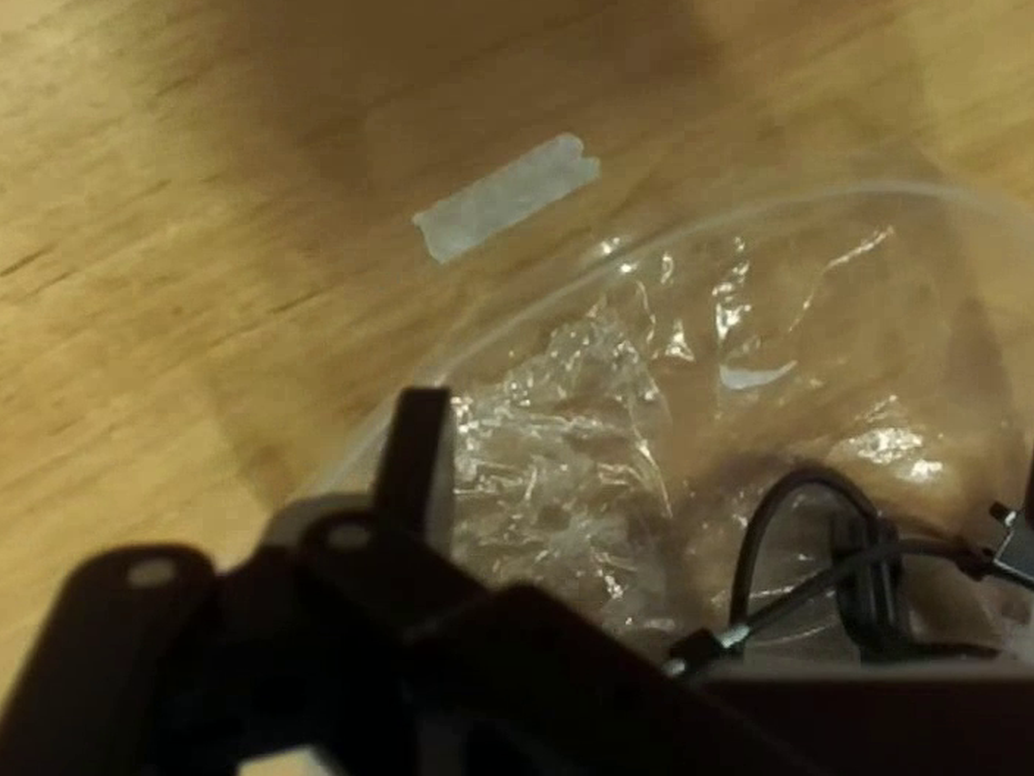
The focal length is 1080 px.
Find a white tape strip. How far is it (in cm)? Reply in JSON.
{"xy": [551, 171], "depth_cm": 24.2}
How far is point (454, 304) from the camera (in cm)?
24.9
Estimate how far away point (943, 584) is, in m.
0.29
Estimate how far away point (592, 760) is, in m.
0.08
